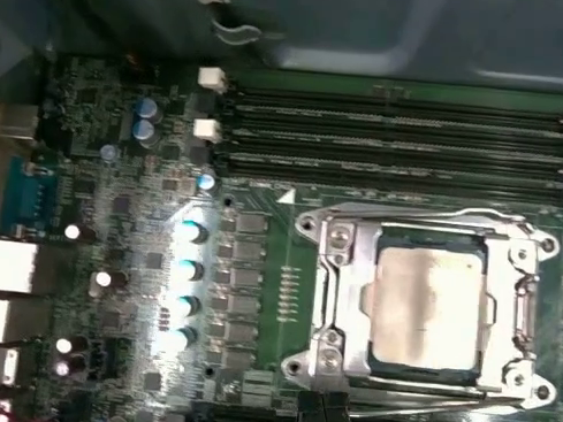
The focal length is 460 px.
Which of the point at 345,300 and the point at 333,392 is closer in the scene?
the point at 333,392

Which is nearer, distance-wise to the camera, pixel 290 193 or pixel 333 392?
pixel 333 392

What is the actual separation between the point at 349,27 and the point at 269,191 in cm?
6.7

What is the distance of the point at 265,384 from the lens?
0.170 meters

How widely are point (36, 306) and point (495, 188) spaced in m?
0.179

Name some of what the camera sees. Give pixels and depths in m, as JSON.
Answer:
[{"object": "cpu cover", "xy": [342, 300], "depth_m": 0.169}]

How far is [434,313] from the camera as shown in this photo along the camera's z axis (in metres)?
0.164

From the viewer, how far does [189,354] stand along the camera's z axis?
6.80 inches

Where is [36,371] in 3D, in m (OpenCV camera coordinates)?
(-0.094, 0.062, 0.172)

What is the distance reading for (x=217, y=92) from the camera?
177mm

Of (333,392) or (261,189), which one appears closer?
(333,392)

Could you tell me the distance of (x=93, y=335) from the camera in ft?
0.574

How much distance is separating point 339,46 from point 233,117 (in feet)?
0.162

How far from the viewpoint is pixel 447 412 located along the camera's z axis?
0.164 metres

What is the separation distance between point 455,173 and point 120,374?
0.498ft

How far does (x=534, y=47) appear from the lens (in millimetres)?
160

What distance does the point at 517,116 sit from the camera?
0.181 m

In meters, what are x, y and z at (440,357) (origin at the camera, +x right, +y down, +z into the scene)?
(0.058, 0.053, 0.162)
